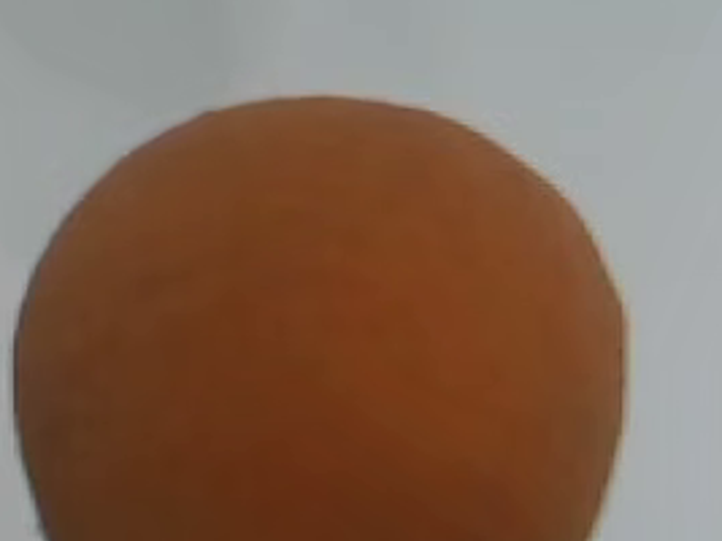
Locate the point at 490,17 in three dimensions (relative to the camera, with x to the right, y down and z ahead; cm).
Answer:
(2.6, -5.1, 27.9)

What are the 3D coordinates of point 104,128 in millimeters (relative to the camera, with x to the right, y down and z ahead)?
(-54, -30, 291)

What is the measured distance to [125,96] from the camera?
11.41 inches

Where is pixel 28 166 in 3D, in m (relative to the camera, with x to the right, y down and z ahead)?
(-0.071, -0.022, 0.295)

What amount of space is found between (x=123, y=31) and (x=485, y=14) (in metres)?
0.075

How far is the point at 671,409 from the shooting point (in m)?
0.287

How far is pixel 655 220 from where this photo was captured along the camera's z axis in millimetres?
281

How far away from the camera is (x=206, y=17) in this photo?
0.286 meters

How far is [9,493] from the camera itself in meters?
0.308

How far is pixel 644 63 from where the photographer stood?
0.909 feet

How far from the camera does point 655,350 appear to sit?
0.937ft

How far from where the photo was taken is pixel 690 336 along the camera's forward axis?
284mm

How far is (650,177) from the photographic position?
28.0 cm
